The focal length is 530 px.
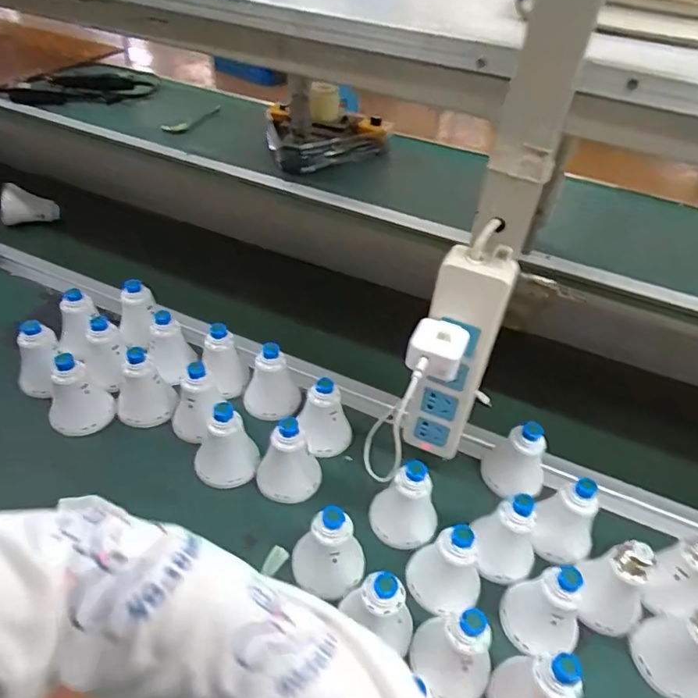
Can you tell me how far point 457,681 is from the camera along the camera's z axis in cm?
42.4

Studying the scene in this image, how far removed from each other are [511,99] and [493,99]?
0.050ft

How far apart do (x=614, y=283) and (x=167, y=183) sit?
2.731ft

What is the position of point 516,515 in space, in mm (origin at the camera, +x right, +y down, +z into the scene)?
(147, 147, 466)

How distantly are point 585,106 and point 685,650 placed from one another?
1.382 feet

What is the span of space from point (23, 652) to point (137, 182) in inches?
37.27

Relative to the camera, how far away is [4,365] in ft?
2.24

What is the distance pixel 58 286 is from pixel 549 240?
1.03 metres

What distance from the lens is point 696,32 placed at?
1.364ft

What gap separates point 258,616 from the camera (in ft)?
0.84

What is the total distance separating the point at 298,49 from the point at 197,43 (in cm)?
11.5

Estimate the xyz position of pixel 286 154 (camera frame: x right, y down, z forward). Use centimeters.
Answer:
(-13.1, -40.6, 111.5)

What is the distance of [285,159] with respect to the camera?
1113 millimetres

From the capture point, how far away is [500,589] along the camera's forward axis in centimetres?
48.6

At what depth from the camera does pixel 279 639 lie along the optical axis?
25.1 centimetres

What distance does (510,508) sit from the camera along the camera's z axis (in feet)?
1.53

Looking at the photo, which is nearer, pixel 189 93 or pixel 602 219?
pixel 602 219

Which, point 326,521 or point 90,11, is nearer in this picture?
point 326,521

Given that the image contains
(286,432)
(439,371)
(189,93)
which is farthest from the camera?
(189,93)

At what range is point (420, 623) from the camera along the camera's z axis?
1.490 ft

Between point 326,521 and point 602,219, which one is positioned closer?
point 326,521

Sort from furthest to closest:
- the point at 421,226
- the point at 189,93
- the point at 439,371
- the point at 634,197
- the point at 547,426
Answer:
the point at 189,93 → the point at 634,197 → the point at 421,226 → the point at 547,426 → the point at 439,371

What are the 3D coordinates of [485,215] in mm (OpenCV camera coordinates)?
(105, -103, 411)
